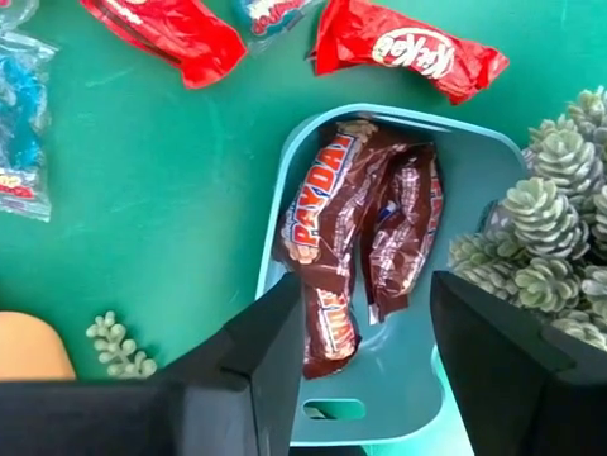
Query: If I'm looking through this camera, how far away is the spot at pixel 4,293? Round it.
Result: Somewhere near 20 centimetres.
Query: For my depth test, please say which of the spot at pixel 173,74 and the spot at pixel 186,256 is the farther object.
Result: The more distant is the spot at pixel 186,256.
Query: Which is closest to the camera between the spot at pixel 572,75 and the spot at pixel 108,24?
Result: That's the spot at pixel 108,24.
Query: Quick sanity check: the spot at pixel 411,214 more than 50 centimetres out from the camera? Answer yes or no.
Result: no
